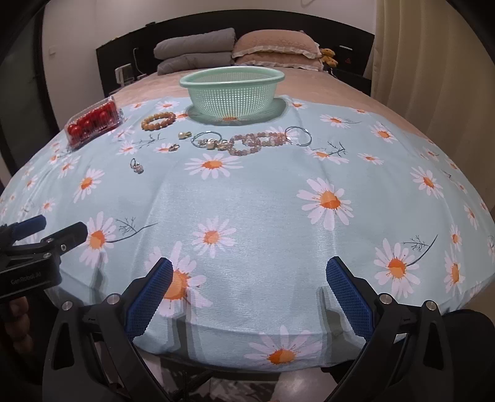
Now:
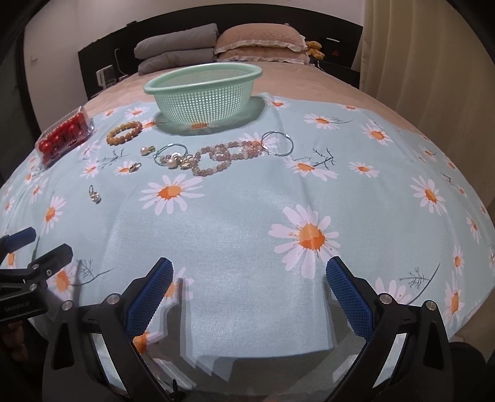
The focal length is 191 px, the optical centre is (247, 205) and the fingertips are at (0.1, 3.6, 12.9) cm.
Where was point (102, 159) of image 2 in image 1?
[138, 141]
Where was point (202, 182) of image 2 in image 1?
[239, 159]
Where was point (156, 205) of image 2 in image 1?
[202, 173]
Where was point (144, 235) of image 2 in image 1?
[192, 194]
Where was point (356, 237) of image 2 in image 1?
[365, 205]
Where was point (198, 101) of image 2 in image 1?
[228, 97]
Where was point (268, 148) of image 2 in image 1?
[290, 139]
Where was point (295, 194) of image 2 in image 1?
[315, 171]
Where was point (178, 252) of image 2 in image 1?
[223, 207]
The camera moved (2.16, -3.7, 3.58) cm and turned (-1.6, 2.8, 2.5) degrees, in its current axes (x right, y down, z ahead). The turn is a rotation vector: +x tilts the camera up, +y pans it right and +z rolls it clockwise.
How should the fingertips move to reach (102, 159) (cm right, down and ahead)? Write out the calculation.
In image 1: (138, 141)
Lens distortion: significant, but it mostly cancels in the depth
Corrected for the turn = (138, 141) rotated by (1.6, -2.8, -2.5) degrees = (121, 138)
Disparity in y = 138 - 159 = -21 px
Pixels from centre = 138 - 205 = -67 px
Depth = (focal length * move down - pixels from centre * move ahead) / disparity = (191 * (-3.7) - (-67) * 3.58) / (-21) = (-706.7 - (-239.86)) / (-21) = -466.84 / (-21) = 22.2 cm
Right of the camera: about -22.0 cm
Down from the camera: about -7.0 cm
From the fingertips = (right, down, depth) - fingertips = (-22.0, -7.0, 22.2) - (0.1, 3.6, 12.9) = (-22.1, -10.6, 9.3) cm
Would closing now pinch that exact spot? no
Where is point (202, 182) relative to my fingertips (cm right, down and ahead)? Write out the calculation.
In image 1: (239, 159)
Lens distortion: small
Corrected for the turn = (239, 159) rotated by (1.6, -2.8, -2.5) degrees = (227, 154)
Disparity in y = 154 - 182 = -28 px
Pixels from centre = 154 - 205 = -51 px
Depth = (focal length * move down - pixels from centre * move ahead) / disparity = (191 * (-3.7) - (-51) * 3.58) / (-28) = (-706.7 - (-182.58)) / (-28) = -524.12 / (-28) = 18.7 cm
Right of the camera = (x - centre x) * depth / focal length = (202 - 247) * 18.7 / 191 = -4.4 cm
Down from the camera = (y - centre y) * depth / focal length = (182 - 205) * 18.7 / 191 = -2.3 cm
From the fingertips = (right, down, depth) - fingertips = (-4.4, -2.3, 18.7) - (0.1, 3.6, 12.9) = (-4.5, -5.9, 5.8) cm
Would closing now pinch that exact spot? no
